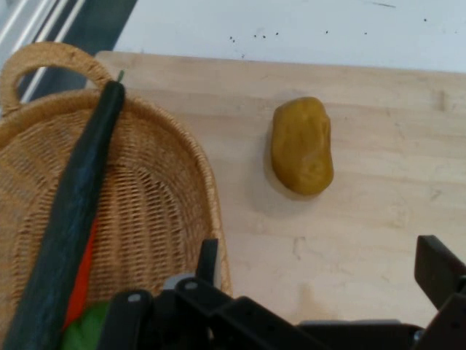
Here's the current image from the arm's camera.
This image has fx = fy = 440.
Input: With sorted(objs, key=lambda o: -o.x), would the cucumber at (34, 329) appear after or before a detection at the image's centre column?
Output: after
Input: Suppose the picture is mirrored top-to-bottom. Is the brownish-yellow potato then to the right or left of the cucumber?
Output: right
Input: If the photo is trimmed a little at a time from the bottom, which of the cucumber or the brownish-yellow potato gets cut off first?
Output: the cucumber
